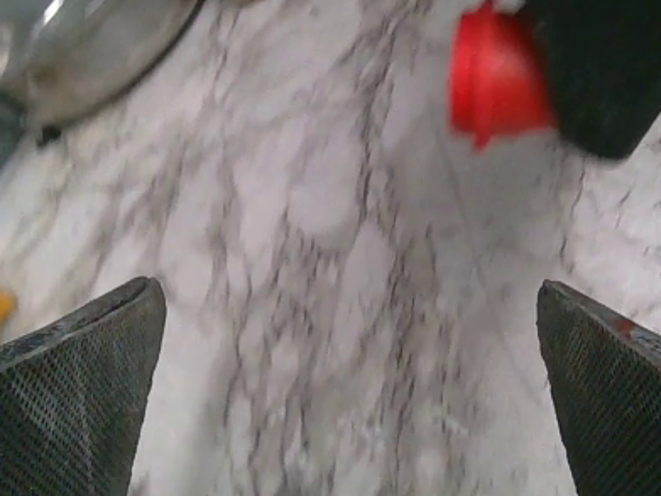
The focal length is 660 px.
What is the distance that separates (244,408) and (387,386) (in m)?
0.075

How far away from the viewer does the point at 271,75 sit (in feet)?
1.455

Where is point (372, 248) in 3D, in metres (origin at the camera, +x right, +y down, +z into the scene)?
(0.021, 0.000, 0.321)

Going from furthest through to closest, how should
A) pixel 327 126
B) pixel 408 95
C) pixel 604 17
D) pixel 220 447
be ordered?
pixel 327 126
pixel 408 95
pixel 220 447
pixel 604 17

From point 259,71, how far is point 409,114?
5.60 inches

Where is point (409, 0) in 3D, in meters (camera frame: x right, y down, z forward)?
(0.050, -0.155, 0.406)

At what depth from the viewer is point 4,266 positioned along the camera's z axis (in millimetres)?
496

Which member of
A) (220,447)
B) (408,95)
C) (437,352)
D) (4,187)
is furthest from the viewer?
(4,187)

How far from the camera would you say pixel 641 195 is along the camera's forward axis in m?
0.262

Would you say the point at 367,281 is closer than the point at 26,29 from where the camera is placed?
Yes

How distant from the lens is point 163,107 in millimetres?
495

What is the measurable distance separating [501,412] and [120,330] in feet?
0.543

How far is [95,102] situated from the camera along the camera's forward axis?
1.719 feet

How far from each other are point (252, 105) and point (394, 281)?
19.0cm

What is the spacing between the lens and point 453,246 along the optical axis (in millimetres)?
297

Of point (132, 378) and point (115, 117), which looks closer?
point (132, 378)

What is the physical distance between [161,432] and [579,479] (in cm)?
25.2

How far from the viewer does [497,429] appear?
24.6cm

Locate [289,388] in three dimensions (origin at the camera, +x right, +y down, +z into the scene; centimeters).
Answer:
(-1.8, 6.3, 30.5)

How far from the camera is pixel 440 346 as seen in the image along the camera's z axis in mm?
276

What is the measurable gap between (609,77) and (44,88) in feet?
1.530

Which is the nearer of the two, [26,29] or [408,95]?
[408,95]

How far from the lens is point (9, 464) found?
8.9 centimetres
